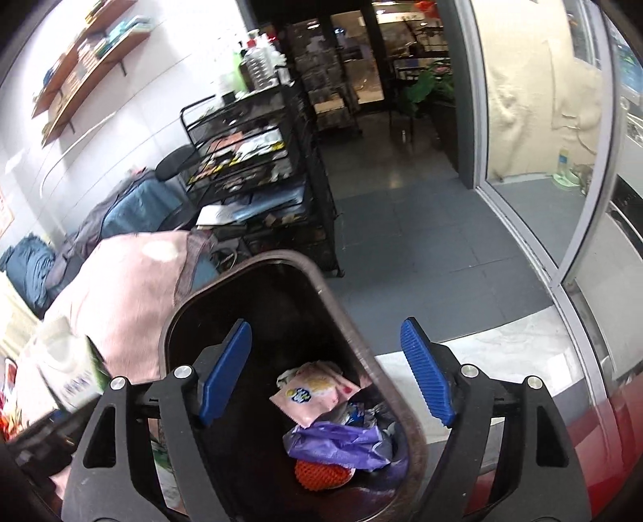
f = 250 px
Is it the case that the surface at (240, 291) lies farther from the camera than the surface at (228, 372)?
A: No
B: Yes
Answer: B
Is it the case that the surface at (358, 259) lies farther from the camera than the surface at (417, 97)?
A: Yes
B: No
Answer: B
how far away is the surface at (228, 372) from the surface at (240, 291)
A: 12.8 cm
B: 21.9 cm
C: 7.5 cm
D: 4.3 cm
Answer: B
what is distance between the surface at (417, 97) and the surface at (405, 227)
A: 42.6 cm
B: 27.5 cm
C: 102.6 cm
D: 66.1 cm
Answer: C
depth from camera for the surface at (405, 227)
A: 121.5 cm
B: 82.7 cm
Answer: A
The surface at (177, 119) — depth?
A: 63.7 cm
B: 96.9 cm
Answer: B
